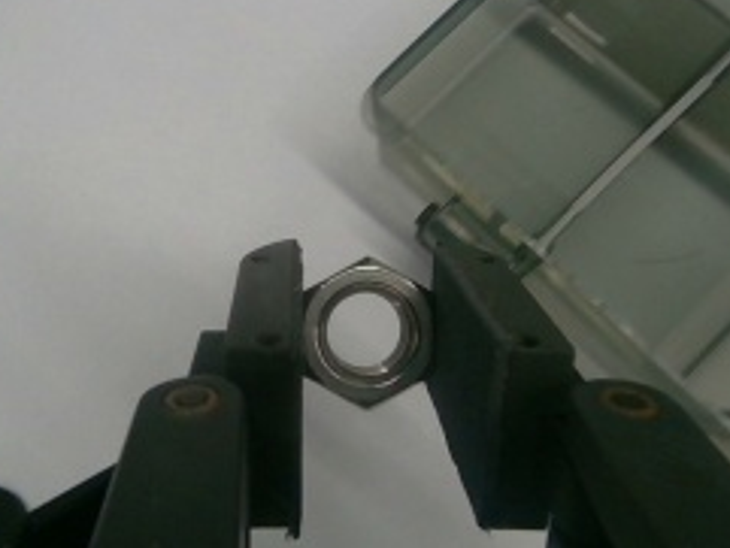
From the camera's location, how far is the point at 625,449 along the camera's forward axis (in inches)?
2.56

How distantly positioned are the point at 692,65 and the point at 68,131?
166 mm

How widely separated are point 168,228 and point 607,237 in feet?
0.387

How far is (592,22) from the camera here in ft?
0.580

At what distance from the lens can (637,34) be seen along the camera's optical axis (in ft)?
0.548

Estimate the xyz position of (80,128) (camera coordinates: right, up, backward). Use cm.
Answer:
(-8.4, 4.3, -18.7)

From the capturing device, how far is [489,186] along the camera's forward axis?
0.179 metres

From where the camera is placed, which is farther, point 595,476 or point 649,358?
point 649,358

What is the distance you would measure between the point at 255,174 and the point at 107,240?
4.6cm

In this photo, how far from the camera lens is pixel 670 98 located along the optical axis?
0.174 m

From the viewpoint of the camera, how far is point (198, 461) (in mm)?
61

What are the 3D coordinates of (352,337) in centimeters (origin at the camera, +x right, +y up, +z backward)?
(-0.4, -1.7, -17.4)

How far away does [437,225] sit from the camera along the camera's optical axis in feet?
0.494

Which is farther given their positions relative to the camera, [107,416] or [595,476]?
[107,416]

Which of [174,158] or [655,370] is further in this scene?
[174,158]

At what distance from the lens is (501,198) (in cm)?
17.8

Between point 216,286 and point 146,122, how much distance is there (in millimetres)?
54

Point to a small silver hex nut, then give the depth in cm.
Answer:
(365, 331), 17.4 cm

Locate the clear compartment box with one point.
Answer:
(725, 134)
